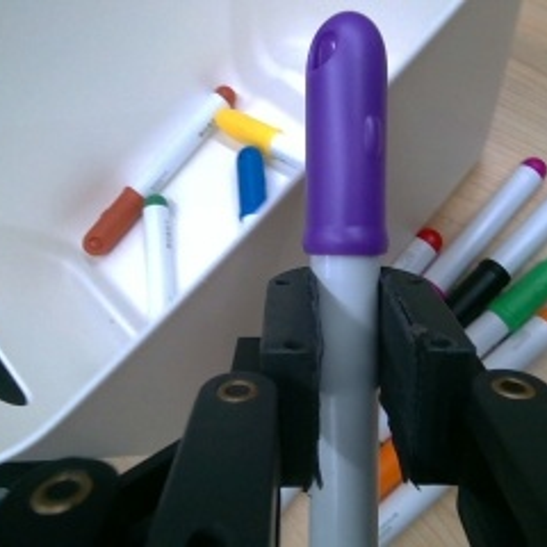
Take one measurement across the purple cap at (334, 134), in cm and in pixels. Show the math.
Physical size: about 1.6 cm
Edges: (306, 134), (386, 134)
Size in pixels = 386 - 306 = 80 px
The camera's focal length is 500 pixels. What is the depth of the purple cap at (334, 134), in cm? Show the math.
Depth = focal length * physical size / size in pixels = 500 * 1.6 / 80 = 10.0 cm
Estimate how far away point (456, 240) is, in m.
0.249
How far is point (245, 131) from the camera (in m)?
0.293
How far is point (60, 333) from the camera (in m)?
0.255
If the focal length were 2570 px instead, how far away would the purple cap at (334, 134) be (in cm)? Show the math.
Depth = focal length * physical size / size in pixels = 2570 * 1.6 / 80 = 51.4 cm
